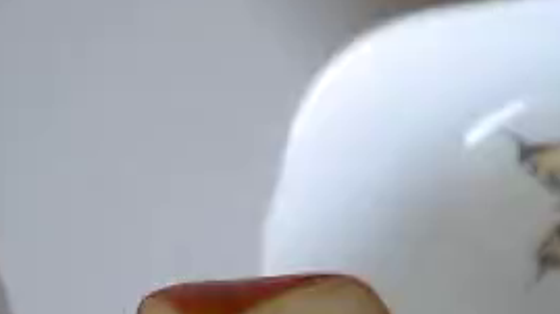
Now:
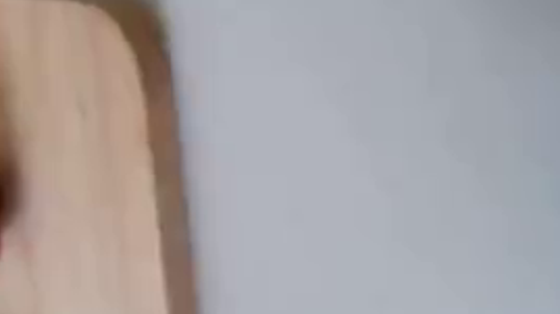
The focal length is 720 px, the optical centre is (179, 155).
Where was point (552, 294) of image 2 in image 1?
out of view
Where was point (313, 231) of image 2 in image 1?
out of view
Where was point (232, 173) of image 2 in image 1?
out of view
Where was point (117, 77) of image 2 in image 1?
out of view
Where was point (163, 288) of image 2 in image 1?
out of view
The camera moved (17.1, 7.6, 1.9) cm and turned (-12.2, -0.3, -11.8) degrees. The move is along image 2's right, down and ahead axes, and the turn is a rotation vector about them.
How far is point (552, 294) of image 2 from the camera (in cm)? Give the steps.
In image 1: out of view, so can't triangulate
Estimated depth ≈ 11.9 cm
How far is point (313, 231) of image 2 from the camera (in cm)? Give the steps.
In image 1: out of view, so can't triangulate
Estimated depth ≈ 14.9 cm
